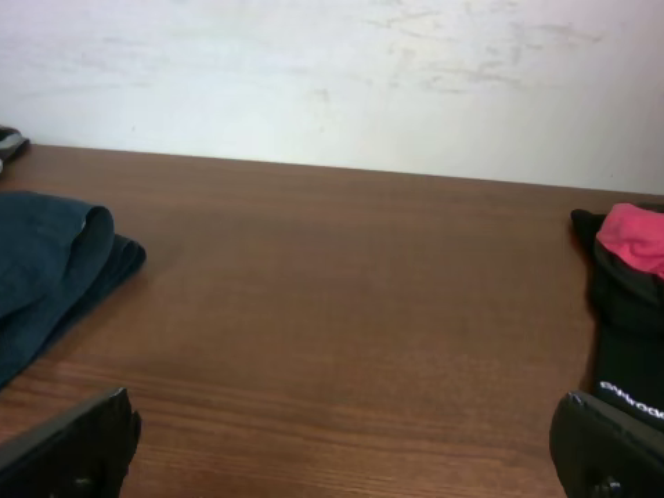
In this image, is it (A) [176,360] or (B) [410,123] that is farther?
(B) [410,123]

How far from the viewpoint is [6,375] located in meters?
0.294

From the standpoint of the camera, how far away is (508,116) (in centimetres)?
55.8

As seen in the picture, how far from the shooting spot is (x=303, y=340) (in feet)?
1.130

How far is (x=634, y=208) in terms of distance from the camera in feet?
1.449

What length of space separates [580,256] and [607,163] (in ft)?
0.652

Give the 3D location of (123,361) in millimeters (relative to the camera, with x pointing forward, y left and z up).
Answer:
(322, 148, -80)

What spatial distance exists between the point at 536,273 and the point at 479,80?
25.4 cm

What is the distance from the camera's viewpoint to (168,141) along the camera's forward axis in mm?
630

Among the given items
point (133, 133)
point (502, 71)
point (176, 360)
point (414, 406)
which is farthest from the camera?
point (133, 133)

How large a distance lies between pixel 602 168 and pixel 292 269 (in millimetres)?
442

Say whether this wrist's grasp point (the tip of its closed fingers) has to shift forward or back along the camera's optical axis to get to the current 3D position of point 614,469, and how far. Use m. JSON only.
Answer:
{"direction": "back", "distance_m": 0.021}

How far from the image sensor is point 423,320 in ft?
1.202

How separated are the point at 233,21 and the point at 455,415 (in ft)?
1.624

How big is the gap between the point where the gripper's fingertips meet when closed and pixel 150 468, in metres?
0.212

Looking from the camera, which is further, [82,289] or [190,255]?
[190,255]

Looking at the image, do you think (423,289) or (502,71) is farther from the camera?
(502,71)

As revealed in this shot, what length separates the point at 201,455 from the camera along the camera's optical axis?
263 mm

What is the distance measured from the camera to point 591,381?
0.316 m

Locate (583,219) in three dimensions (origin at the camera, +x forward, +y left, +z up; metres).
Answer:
(0.485, -0.277, 0.033)

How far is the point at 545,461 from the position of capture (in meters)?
0.264

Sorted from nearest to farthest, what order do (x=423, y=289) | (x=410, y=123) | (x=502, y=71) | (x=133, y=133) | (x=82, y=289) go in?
(x=82, y=289) → (x=423, y=289) → (x=502, y=71) → (x=410, y=123) → (x=133, y=133)

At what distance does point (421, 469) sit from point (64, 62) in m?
0.633

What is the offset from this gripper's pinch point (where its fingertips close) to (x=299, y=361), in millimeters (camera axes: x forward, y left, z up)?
(232, 25, -47)

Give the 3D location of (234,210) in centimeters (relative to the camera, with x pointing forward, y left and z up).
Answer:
(51.1, 11.0, 4.3)

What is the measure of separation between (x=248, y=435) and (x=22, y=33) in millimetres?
592

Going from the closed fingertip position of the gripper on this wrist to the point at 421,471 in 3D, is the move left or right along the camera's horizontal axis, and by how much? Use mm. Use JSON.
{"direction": "right", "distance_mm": 50}
